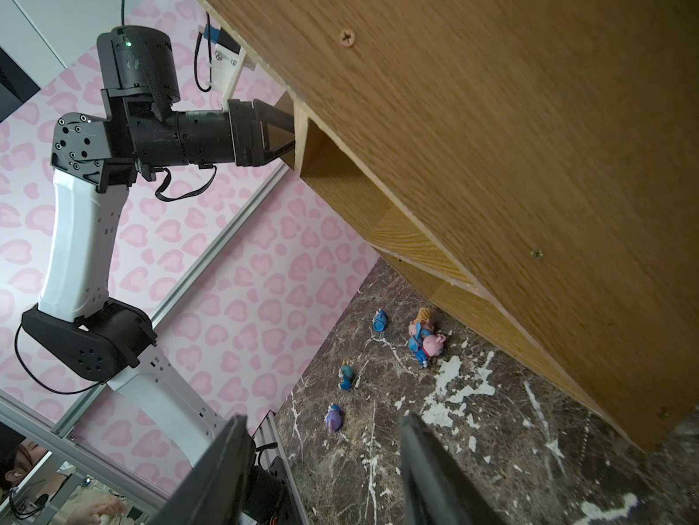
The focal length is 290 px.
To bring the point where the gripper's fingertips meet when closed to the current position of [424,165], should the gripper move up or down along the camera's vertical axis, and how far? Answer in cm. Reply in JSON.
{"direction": "up", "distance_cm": 10.0}

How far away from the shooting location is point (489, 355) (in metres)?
0.383

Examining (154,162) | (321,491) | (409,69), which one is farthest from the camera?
(321,491)

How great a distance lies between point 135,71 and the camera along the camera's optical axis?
0.285 m

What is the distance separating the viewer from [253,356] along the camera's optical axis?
80.6 cm

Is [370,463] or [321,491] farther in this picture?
[321,491]

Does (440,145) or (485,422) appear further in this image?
(485,422)

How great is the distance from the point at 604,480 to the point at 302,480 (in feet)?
1.413

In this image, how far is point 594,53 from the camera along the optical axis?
172mm

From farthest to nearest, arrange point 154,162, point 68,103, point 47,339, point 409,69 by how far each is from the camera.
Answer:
point 68,103 > point 47,339 > point 154,162 > point 409,69

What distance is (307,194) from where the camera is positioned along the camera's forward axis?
35.41 inches

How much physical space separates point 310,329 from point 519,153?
2.543 feet

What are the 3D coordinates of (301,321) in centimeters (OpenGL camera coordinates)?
(-14.8, -16.4, -86.7)

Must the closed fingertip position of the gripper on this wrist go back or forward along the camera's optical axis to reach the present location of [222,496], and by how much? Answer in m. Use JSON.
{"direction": "back", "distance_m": 0.025}

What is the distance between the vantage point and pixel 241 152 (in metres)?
0.328

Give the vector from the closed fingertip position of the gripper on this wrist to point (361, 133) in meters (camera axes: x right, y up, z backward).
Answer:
(0.014, 0.114, -0.060)

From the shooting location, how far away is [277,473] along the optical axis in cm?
55.9

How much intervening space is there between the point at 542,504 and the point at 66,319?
0.546 meters

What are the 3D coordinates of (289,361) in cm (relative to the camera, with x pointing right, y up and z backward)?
(-17.9, -27.1, -84.4)

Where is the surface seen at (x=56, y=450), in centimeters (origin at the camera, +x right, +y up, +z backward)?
(-65.8, -39.4, -59.3)

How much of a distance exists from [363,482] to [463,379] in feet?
0.615

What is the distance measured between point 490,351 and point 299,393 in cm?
50.1

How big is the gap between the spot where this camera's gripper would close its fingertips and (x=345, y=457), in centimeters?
43.0

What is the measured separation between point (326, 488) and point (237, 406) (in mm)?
438

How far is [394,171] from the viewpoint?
16.1 cm

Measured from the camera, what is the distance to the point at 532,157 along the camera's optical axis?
17.4 cm

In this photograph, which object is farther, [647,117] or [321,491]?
[321,491]
